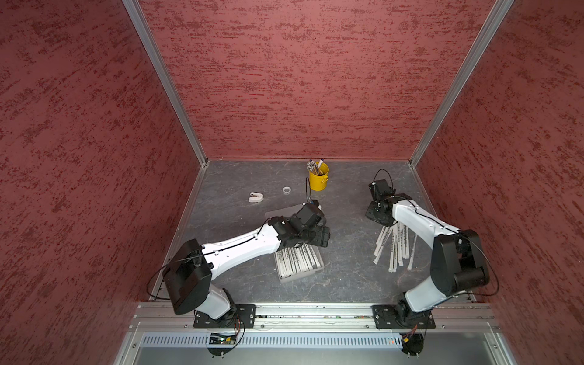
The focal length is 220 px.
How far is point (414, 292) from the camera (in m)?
0.625
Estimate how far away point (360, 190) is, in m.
1.112
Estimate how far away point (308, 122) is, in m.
1.075
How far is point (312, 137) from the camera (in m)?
1.152
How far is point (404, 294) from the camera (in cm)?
66.7
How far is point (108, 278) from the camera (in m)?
0.647
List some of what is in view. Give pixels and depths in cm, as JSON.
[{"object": "yellow metal cup", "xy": [317, 182], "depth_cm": 106.0}, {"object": "white plastic clip", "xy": [254, 197], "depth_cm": 105.4}, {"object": "aluminium base rail", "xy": [297, 319], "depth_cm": 75.9}, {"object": "perforated cable duct", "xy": [197, 342], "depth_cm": 71.4}]
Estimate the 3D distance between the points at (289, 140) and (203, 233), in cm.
60.7
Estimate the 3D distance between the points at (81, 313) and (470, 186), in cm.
131.4
